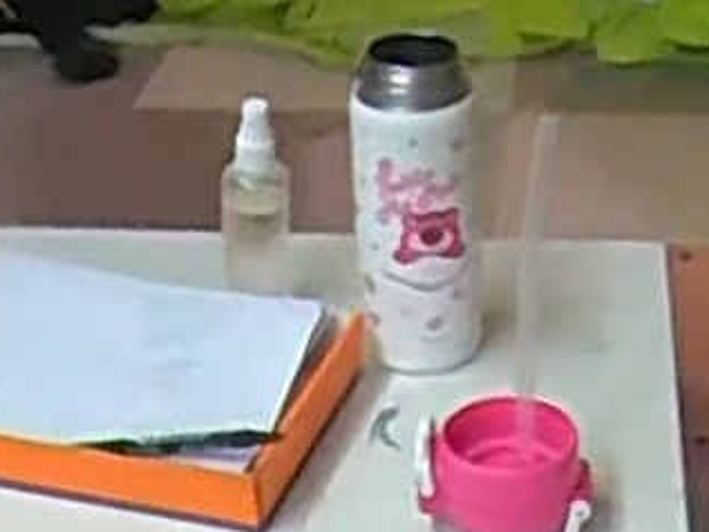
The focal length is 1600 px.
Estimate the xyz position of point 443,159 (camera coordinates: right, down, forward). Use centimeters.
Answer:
(4.8, -5.6, 84.9)

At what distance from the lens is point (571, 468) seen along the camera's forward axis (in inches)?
30.34

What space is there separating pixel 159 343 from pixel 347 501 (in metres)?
0.166

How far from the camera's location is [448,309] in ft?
2.930

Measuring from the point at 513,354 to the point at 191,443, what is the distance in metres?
0.205

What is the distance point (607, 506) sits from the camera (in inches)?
30.27

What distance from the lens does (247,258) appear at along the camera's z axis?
0.973 meters

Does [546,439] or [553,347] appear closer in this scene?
[546,439]

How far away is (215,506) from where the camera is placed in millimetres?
788

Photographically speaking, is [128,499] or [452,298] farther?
[452,298]

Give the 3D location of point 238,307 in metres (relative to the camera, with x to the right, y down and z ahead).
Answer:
(-0.066, 0.023, 0.912)

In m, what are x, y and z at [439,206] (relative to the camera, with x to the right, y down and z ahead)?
(0.046, -0.032, 0.864)

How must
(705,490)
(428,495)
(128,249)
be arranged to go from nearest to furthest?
(428,495) < (705,490) < (128,249)

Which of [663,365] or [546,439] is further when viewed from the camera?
[663,365]

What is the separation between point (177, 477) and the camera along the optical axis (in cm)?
78.9

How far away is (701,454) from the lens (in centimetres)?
86.2

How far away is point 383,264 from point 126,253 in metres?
0.272

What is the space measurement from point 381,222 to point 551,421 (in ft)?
0.493

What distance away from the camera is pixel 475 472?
75.4 centimetres

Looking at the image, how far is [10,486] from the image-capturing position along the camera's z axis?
0.825m

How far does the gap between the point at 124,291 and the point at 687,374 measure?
334mm

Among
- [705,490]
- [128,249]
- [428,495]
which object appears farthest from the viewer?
[128,249]

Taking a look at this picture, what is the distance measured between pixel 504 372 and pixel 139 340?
20.9 centimetres
